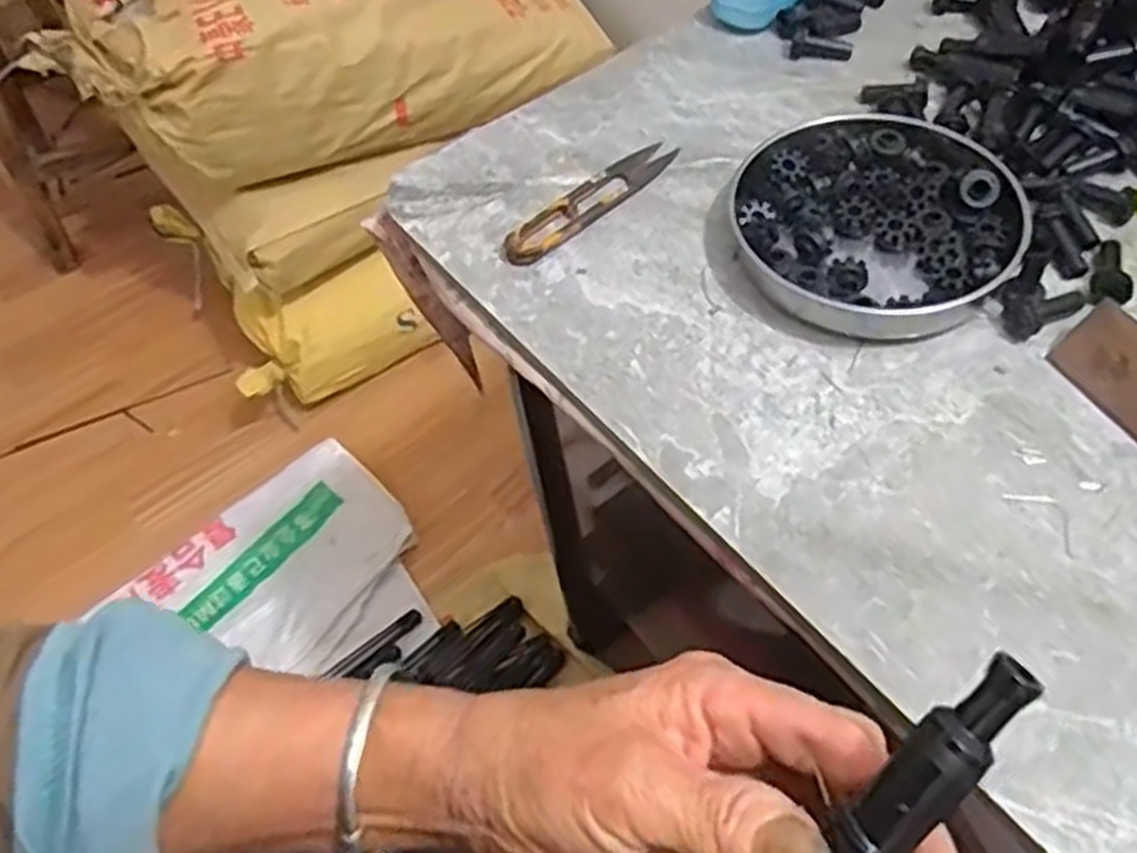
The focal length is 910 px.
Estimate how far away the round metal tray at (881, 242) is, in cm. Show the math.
Endpoints: (729, 223), (1033, 223)
Physical size ≈ 15.2 cm
Size in pixels = 1033 - 729 = 304 px
Depth = focal length * physical size / size in pixels = 910 * 15.2 / 304 = 45.5 cm
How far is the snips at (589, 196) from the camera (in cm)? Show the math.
Endpoints: (507, 262), (676, 148)
Physical size ≈ 11.0 cm
Size in pixels = sqrt((676 - 507)^2 + (262 - 148)^2) = 204 px
Depth = focal length * physical size / size in pixels = 910 * 11.0 / 204 = 49.1 cm
